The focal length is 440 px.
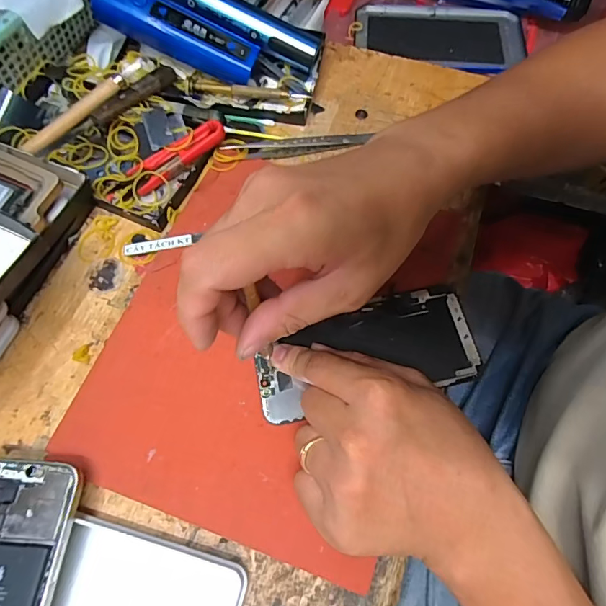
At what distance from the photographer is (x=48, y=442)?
283 millimetres

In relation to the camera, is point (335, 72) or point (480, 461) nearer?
point (480, 461)

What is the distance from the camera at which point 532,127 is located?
0.243 metres

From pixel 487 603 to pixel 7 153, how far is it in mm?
400

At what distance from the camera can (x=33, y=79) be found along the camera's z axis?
374 millimetres

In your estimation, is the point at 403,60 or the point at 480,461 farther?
the point at 403,60

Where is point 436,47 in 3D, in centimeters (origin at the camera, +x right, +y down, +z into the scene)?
(13.7, -26.2, 43.7)

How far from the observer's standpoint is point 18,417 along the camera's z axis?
290 mm

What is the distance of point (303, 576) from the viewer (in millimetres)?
252

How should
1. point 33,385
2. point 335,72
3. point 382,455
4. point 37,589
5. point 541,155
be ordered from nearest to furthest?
point 382,455
point 37,589
point 541,155
point 33,385
point 335,72

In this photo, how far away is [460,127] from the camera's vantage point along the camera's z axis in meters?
0.228

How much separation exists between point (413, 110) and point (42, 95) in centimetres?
32.2

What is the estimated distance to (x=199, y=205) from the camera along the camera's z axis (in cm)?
34.4

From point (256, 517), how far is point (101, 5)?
0.384m

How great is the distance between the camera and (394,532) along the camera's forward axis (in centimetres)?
21.4

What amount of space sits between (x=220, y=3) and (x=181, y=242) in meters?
0.212

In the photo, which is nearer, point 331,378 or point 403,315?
point 331,378

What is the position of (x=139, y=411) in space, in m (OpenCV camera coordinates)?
(-0.101, 0.066, 0.284)

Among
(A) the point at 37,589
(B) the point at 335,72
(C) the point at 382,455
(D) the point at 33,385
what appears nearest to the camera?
(C) the point at 382,455

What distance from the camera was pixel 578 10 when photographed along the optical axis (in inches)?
16.70

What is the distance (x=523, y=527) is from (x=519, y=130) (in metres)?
0.208

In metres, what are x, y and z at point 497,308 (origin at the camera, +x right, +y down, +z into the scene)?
(0.211, 0.005, 0.473)

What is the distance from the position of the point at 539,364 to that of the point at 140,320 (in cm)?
35.9
